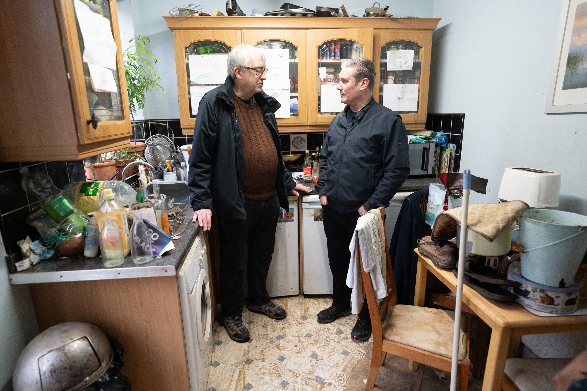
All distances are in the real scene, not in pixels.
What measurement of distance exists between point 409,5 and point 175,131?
7.33 ft

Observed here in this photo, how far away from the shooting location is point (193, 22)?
7.15ft

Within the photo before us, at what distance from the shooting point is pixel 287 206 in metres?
2.10

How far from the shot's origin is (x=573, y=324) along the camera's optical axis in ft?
3.23

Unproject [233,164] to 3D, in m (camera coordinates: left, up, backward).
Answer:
(0.32, 0.17, -1.70)

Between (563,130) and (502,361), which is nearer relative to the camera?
(502,361)

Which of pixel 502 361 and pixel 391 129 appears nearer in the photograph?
pixel 502 361

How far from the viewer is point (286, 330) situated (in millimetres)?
2012

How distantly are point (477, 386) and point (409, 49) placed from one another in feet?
7.23

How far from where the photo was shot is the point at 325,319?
2.08 meters

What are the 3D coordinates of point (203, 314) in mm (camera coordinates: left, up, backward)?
(446, -590, -1571)

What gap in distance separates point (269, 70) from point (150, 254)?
1653 mm

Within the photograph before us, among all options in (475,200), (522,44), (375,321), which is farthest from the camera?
(475,200)

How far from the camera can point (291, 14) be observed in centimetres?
225

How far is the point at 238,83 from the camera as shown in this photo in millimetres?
1778

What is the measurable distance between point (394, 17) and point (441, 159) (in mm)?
1110

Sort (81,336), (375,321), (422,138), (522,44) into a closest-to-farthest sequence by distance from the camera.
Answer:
(81,336) → (375,321) → (522,44) → (422,138)

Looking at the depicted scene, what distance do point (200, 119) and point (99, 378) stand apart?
1.16m

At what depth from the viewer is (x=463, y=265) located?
1.07 m

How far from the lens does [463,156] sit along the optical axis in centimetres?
228

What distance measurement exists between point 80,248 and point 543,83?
7.23ft

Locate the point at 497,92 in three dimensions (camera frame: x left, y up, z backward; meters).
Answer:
(-1.23, 0.62, -1.91)
